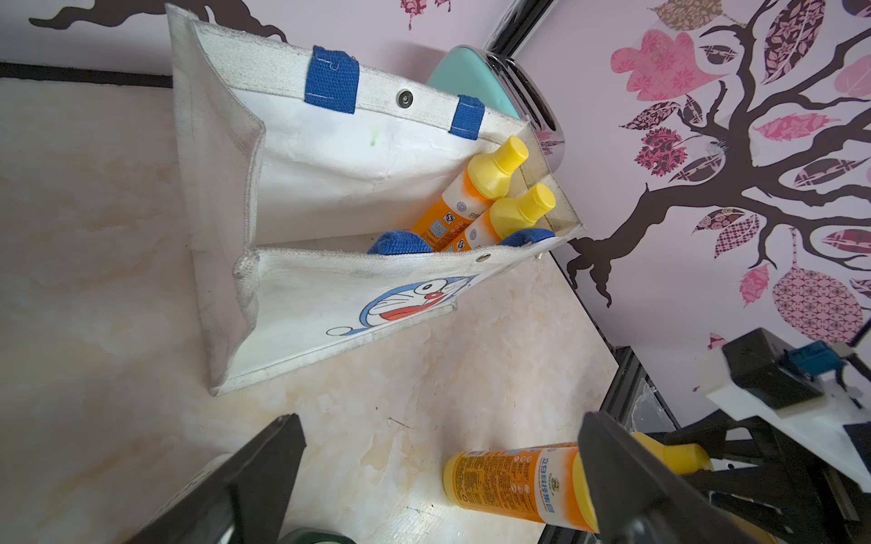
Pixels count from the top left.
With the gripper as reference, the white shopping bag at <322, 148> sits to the left.
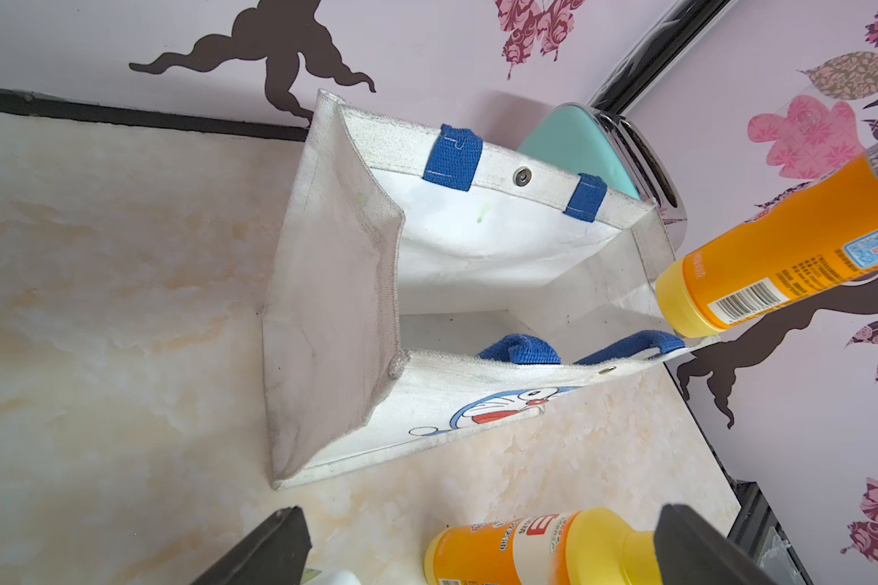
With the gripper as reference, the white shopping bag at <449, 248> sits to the left.
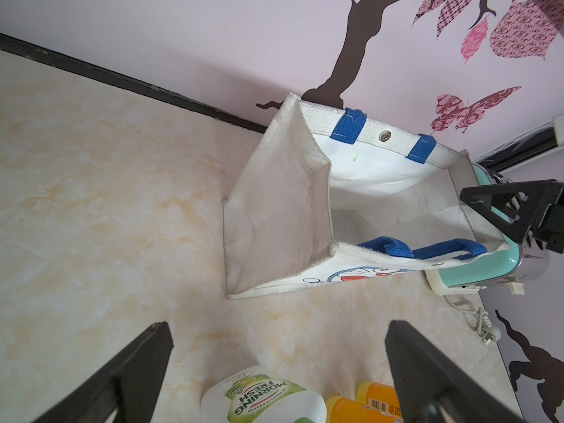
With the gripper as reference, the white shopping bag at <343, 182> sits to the right.
